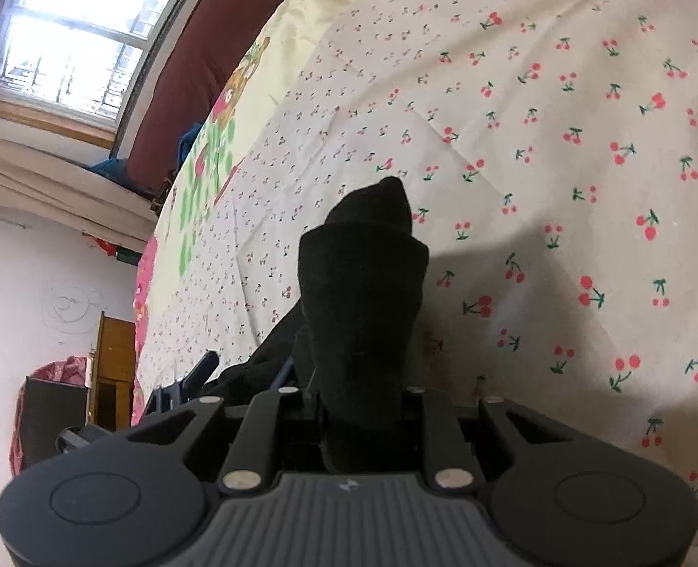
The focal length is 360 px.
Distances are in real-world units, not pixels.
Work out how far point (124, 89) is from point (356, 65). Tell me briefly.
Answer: ~2479mm
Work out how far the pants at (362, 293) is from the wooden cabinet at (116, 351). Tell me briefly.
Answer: ~1921mm
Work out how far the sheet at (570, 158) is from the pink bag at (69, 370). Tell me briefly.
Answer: ~2422mm
